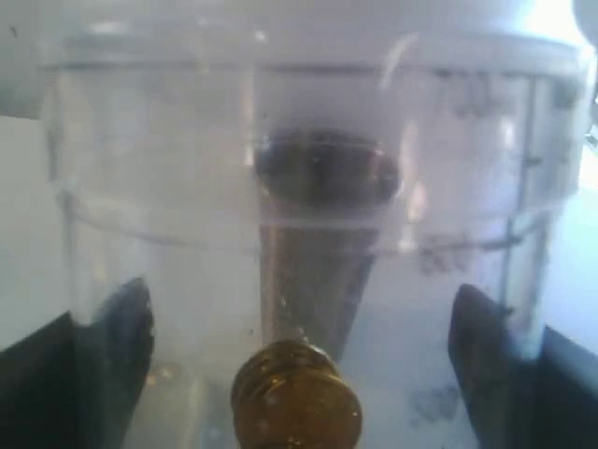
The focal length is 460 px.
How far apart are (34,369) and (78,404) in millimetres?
13

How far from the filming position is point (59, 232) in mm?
381

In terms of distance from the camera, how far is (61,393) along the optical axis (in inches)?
3.05

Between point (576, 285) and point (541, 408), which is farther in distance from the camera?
point (576, 285)

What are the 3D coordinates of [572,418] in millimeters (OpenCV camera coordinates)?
(42, 33, 71)

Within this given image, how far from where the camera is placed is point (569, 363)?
0.080 m

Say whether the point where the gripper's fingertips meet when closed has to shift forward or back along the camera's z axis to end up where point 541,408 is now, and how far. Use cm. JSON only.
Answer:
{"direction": "back", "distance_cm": 4.0}

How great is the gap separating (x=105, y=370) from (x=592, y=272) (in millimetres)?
424

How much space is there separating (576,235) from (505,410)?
426 millimetres

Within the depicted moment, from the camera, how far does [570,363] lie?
0.264ft

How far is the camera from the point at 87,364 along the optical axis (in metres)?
0.087

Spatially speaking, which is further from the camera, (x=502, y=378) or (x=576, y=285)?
(x=576, y=285)

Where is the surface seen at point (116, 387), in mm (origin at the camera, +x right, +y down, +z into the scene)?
(-39, 39, 100)

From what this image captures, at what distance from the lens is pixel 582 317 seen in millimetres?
347

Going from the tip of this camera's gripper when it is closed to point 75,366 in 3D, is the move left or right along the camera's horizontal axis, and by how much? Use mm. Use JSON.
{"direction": "left", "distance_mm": 41}

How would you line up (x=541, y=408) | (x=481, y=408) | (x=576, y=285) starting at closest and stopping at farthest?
(x=541, y=408), (x=481, y=408), (x=576, y=285)

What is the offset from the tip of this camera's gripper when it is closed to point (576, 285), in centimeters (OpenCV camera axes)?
(22.7, 3.3, 26.2)

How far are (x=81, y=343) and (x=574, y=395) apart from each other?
0.084 metres

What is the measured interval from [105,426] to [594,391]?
3.55 inches

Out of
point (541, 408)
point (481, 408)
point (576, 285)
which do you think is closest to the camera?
point (541, 408)

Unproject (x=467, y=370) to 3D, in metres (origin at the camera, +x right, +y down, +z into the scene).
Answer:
(0.041, 0.041, 0.113)

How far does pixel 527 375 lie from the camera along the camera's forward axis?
0.282 ft

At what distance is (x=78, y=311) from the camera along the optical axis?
31.2 centimetres

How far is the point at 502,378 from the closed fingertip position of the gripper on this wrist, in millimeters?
47

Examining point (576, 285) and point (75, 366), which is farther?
point (576, 285)

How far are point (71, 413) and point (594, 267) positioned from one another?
443 millimetres

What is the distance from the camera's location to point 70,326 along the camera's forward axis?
0.298 ft
